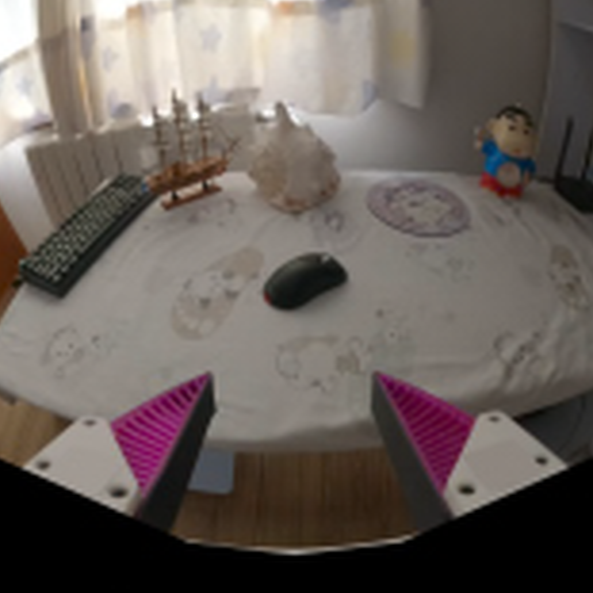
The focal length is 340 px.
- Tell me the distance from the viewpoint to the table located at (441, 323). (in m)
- 0.436m
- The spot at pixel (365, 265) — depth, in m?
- 0.520m
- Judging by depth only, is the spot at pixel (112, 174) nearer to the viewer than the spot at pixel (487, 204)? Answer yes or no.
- no
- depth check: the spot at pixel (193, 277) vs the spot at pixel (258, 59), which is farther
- the spot at pixel (258, 59)
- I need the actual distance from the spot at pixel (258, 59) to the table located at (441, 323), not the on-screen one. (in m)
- 0.813m
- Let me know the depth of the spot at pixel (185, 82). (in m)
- 0.694m
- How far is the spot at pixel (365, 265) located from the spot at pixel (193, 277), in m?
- 0.270m
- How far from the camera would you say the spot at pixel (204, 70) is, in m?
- 0.702m
